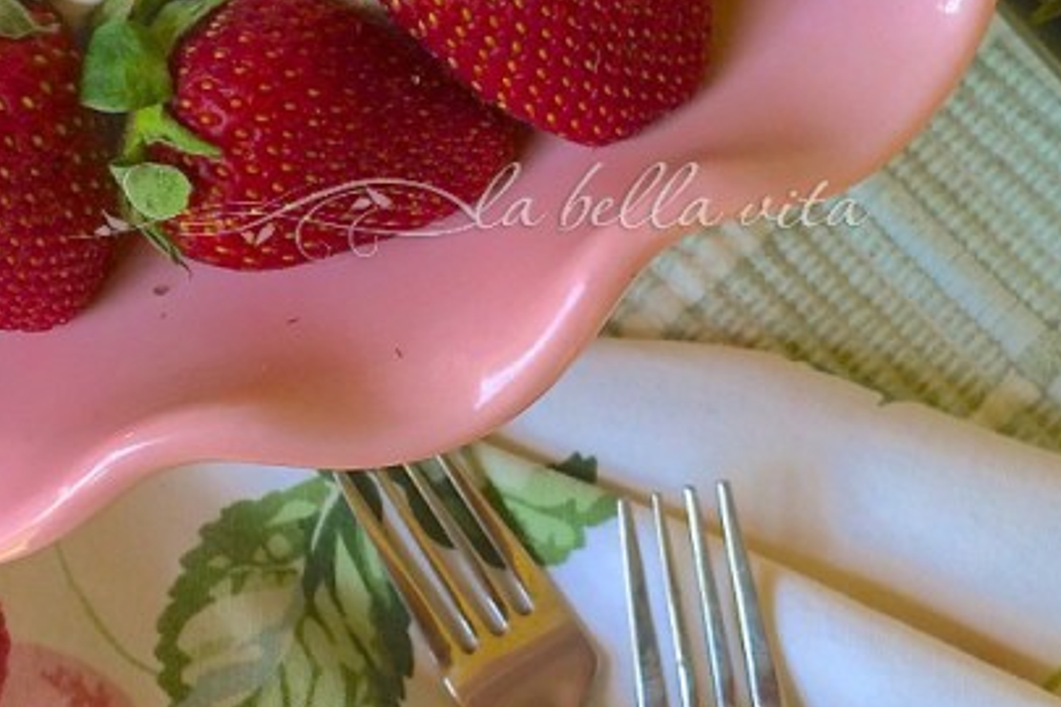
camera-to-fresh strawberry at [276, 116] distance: 14.6 inches
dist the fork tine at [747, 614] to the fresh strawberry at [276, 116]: 5.1 inches
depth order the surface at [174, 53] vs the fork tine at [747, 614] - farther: The fork tine at [747, 614]
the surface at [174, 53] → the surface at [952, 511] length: 6.3 inches
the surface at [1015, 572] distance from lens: 18.4 inches
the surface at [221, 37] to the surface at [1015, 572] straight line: 6.6 inches
